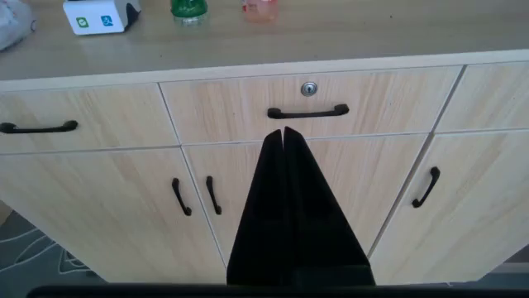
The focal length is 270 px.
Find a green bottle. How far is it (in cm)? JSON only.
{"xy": [190, 12], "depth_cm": 45.4}
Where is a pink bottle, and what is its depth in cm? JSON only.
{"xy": [258, 15], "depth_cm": 45.5}
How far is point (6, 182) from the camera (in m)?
0.53
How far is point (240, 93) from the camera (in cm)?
37.7
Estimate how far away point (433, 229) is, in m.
0.71
